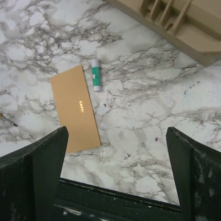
In the pointing direction, the distance still to close between the jaws and the case at pixel (208,20) is 0.120 m.
Seen from the wrist camera, the case at pixel (208,20) is offset from the fingertips by 0.098 m right.
